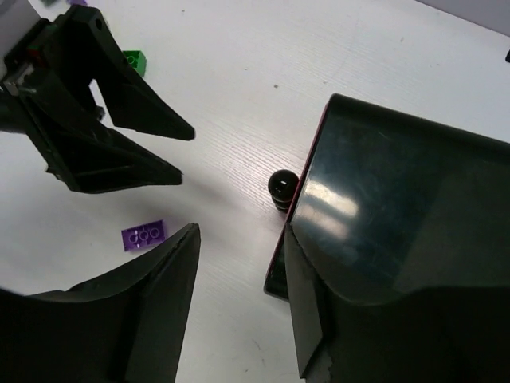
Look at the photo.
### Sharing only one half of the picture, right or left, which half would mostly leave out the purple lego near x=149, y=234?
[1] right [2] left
1

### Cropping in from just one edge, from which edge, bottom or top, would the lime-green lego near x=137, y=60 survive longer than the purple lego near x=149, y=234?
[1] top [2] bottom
2

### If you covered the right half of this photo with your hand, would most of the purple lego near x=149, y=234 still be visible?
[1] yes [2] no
1

